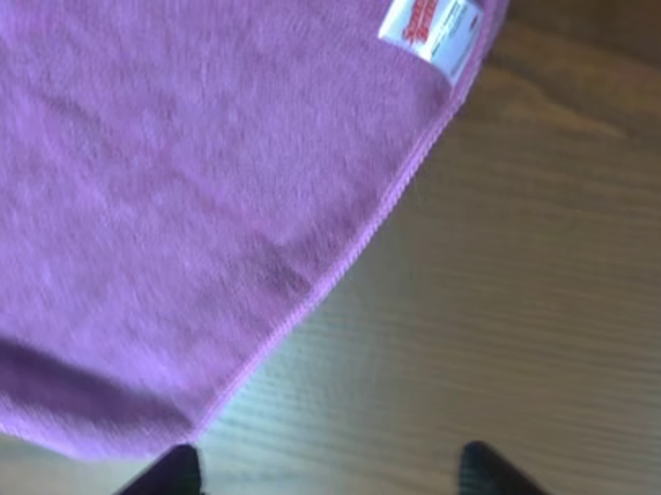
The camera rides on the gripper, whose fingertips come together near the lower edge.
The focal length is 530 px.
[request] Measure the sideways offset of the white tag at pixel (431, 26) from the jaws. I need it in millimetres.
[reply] Measured left/right from the fingertips, the white tag at pixel (431, 26) sits 34 millimetres to the right.
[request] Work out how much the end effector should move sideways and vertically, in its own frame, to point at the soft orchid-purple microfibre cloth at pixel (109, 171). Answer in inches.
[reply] In gripper coordinates, pointing the fingers straight at the soft orchid-purple microfibre cloth at pixel (109, 171) calls for a shift of 3.2 inches to the left and 1.2 inches up.
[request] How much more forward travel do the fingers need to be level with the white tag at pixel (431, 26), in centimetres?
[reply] The fingertips would come level with the white tag at pixel (431, 26) after a forward move of 11.6 centimetres.
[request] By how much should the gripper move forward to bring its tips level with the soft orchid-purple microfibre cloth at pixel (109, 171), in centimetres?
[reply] The soft orchid-purple microfibre cloth at pixel (109, 171) lies ahead of the gripper tips, along the gripper axis, by 12.7 centimetres.
